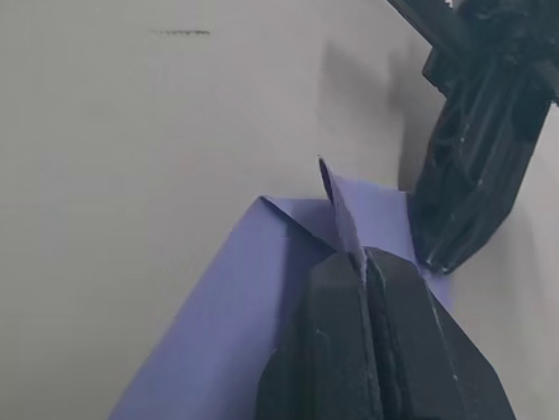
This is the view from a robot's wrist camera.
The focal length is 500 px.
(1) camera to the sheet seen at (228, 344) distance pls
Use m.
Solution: 0.106 meters
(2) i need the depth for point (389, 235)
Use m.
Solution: 0.146 meters
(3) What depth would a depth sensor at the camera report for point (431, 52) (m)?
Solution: 0.182 meters
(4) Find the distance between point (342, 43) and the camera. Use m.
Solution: 0.192 meters
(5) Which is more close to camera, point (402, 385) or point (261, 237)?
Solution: point (402, 385)
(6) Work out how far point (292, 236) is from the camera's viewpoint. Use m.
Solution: 0.128 meters
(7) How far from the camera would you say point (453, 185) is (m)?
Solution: 0.150 meters
